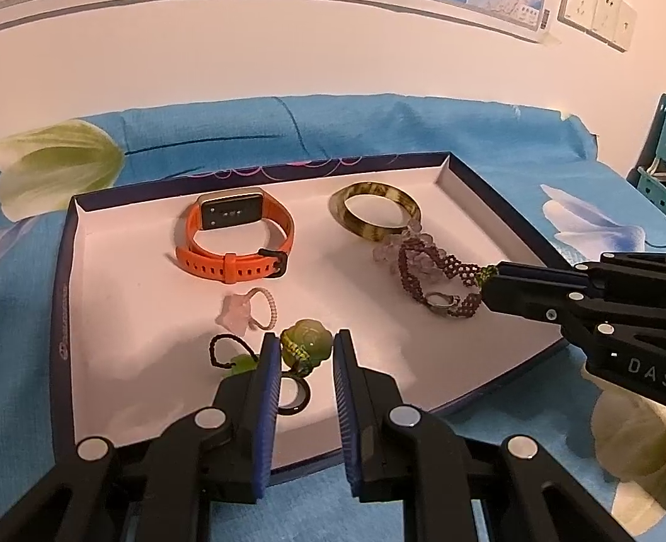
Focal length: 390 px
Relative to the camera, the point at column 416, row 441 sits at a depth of 7.5 centimeters.
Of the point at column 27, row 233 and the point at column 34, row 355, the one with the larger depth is the point at column 27, row 233.
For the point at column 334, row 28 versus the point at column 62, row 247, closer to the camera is the point at column 62, row 247.
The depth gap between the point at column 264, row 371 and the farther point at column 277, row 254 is 11.0 centimeters.
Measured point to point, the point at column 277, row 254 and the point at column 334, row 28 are 22.0 centimeters apart.
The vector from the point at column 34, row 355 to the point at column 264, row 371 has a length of 14.4 centimeters.
